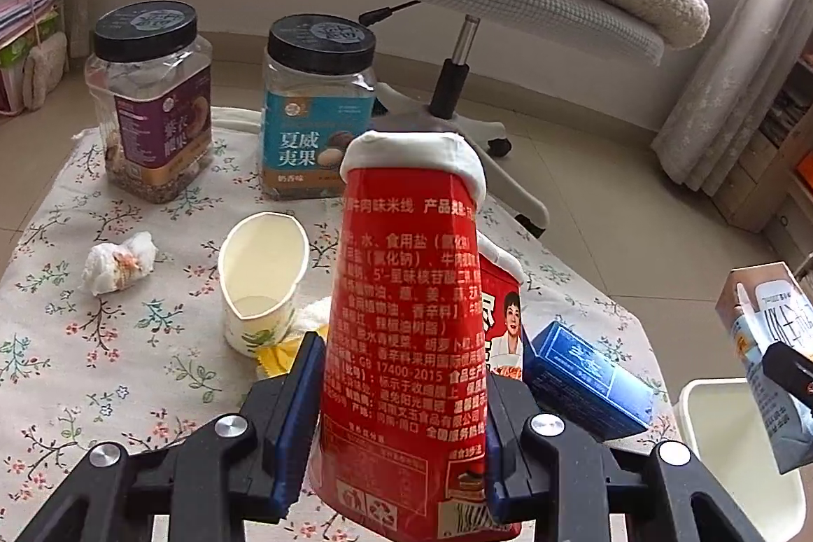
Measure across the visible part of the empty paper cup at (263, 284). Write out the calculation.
Physical size: about 4.8 cm
Edges: (217, 271), (295, 293)
Size in the image = sqrt((295 - 217)^2 + (293 - 271)^2) = 81 px
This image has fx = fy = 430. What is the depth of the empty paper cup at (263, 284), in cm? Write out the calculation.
Distance from the camera = focal length * physical size / size in the image = 430 * 4.8 / 81 = 25.5 cm
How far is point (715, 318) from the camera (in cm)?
87.1
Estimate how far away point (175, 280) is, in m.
0.315
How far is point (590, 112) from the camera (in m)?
1.351
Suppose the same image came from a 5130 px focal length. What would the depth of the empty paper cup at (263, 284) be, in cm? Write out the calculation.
Distance from the camera = focal length * physical size / size in the image = 5130 * 4.8 / 81 = 304.0 cm
